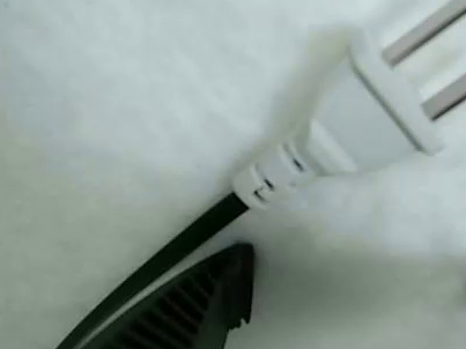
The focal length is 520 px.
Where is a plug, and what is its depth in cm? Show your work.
Pixel: (371, 118)
Edge pixels: (329, 75), (414, 150)
Size in pixels = sqrt((414 - 329)**2 + (150 - 75)**2) = 113 px
Actual size ~ 2.0 cm
Depth = focal length * actual size / size in pixels = 520 * 2.0 / 113 = 9.2 cm
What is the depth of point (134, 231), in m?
0.12
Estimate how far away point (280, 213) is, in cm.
11.2
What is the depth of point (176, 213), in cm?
11.3
